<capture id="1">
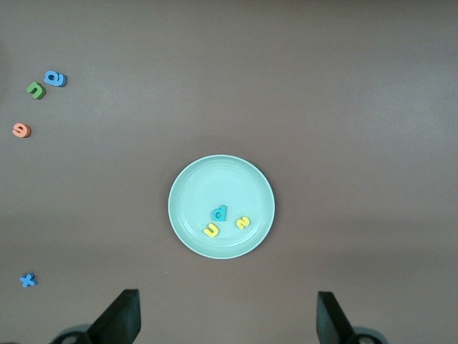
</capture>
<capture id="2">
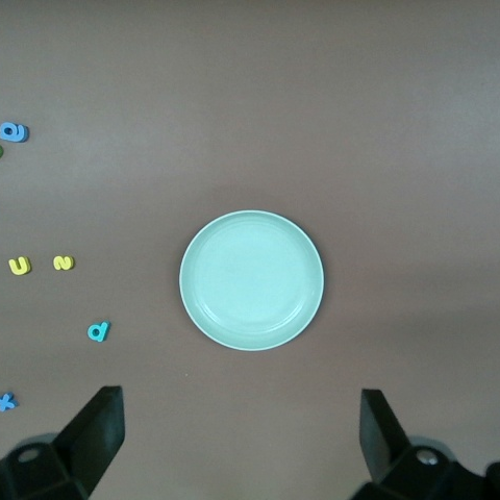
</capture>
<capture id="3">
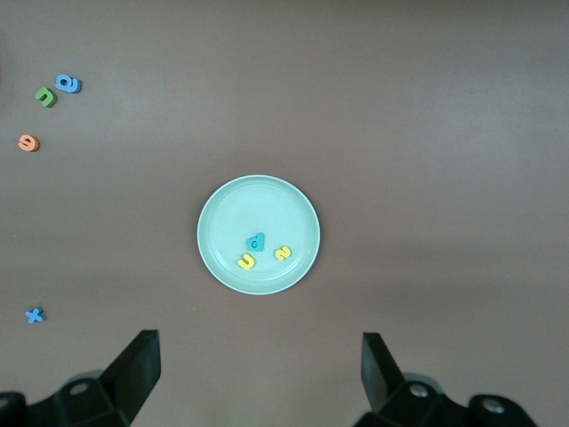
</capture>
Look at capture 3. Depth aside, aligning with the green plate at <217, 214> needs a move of 99 mm left and 15 mm up.
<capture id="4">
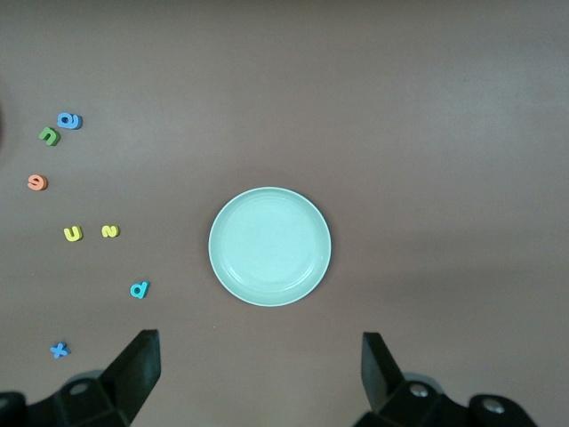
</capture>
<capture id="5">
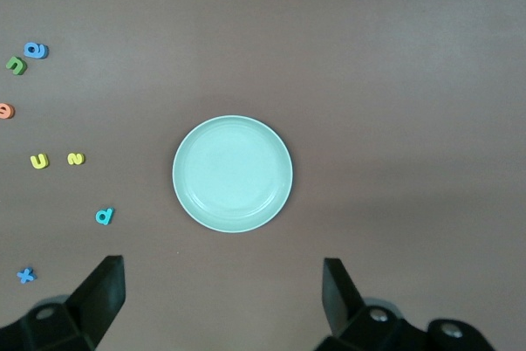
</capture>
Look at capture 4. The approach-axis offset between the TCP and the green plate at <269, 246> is 411 mm.
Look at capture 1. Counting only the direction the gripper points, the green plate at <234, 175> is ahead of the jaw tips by 414 mm.
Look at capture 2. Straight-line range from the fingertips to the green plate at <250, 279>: 411 mm.
